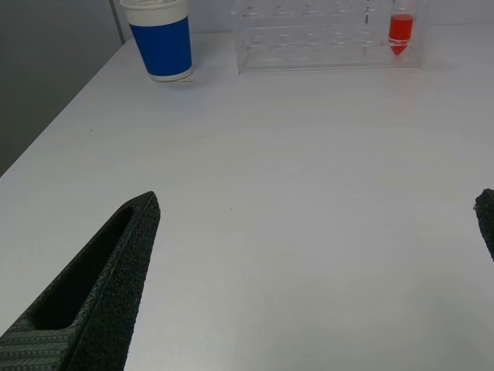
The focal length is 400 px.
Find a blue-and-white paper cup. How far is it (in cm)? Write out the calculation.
Position in the image: (146, 15)
Endpoints: (134, 38), (189, 34)
Span in the image = √((189 − 134)² + (38 − 34)²) = 55 px
True span ≈ 6.6 cm
Distance = focal length × true span ÷ span in the image = 400 × 6.6 ÷ 55 = 48.0 cm
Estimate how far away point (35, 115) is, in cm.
89.5
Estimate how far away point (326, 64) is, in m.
0.526
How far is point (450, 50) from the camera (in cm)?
54.3
